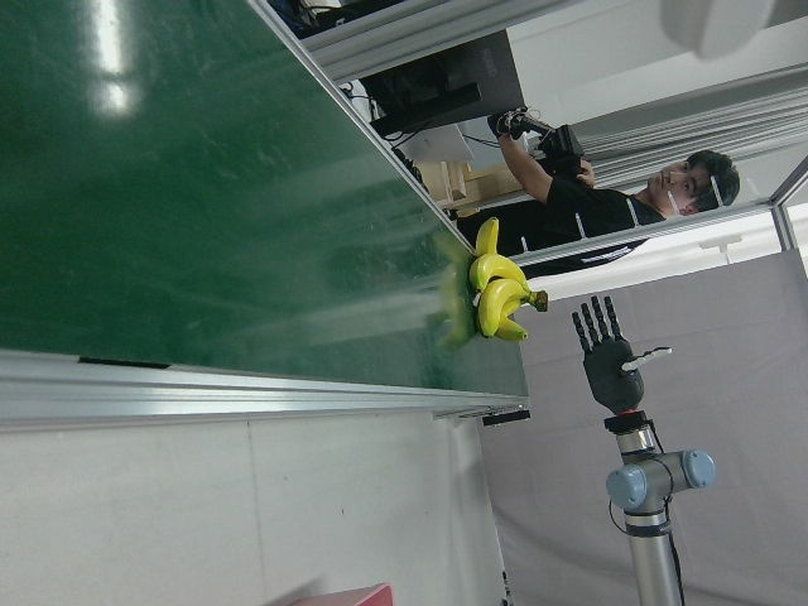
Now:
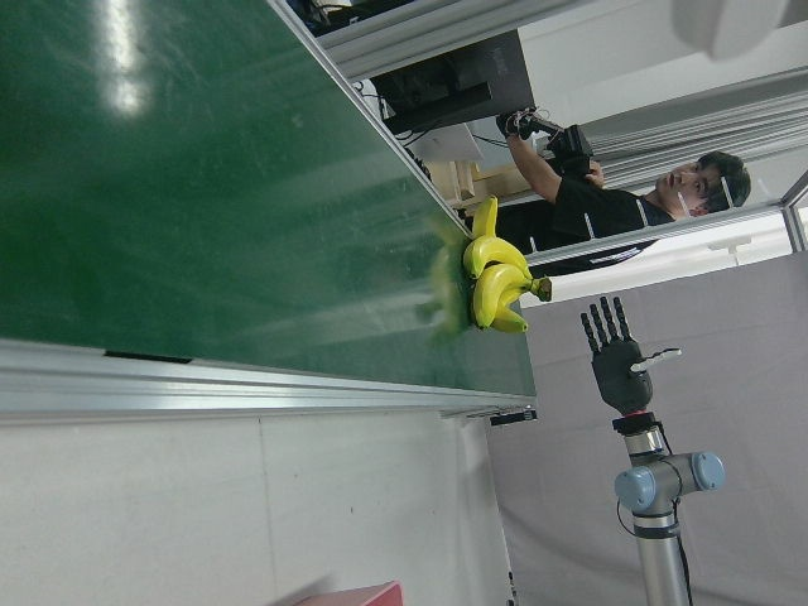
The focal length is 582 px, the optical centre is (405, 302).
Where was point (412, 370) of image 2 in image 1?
[400, 372]
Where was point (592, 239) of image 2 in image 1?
[583, 238]
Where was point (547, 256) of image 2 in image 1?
[537, 256]
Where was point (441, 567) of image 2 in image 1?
[433, 568]
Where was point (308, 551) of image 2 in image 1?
[299, 553]
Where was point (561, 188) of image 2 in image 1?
[552, 188]
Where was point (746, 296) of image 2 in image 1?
[736, 294]
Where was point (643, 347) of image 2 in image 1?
[633, 346]
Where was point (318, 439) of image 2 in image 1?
[308, 442]
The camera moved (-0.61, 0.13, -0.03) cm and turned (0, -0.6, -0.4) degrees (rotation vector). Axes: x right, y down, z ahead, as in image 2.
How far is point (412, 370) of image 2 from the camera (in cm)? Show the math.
Match in image 1: (400, 372)
Lens distortion: small
With the camera's turn undone = (400, 372) rotated by (0, 0.6, 0.4) degrees = (406, 372)
Parallax in x = 406 - 412 = -6 px, too small to triangulate
Depth ≈ 54.2 cm
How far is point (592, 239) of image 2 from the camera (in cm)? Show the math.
Match in image 1: (583, 238)
Lens distortion: small
With the camera's turn undone = (583, 238) rotated by (0, 0.6, 0.4) degrees = (590, 239)
Parallax in x = 590 - 592 = -2 px, too small to triangulate
Depth ≈ 176.8 cm
